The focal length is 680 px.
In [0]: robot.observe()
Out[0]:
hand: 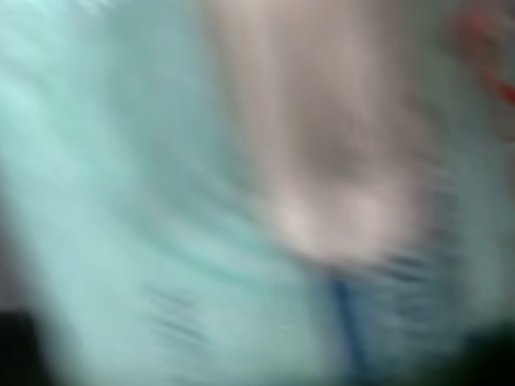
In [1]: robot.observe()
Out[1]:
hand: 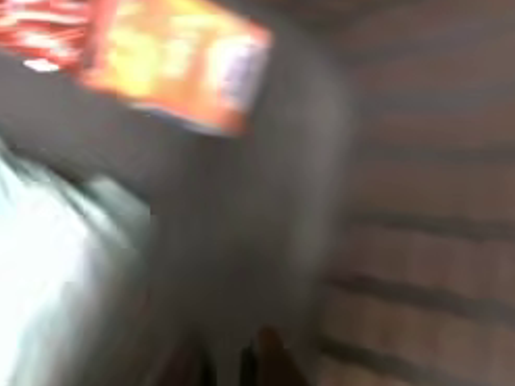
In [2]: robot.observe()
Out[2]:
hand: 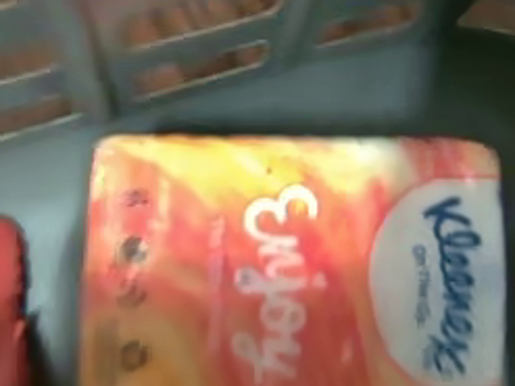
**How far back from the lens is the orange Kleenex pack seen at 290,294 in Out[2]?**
12.4 cm.

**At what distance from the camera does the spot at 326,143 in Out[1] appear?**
39.4 cm.

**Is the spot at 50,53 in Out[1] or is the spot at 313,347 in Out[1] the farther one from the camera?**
The spot at 313,347 in Out[1].

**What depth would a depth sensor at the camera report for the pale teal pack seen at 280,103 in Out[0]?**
7.9 cm.

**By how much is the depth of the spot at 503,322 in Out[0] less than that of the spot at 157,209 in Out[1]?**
23.8 cm.

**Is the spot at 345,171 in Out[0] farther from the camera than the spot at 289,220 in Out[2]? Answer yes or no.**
No.

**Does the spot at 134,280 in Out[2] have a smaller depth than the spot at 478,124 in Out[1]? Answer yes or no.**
Yes.

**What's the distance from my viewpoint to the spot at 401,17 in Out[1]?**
34.2 cm.

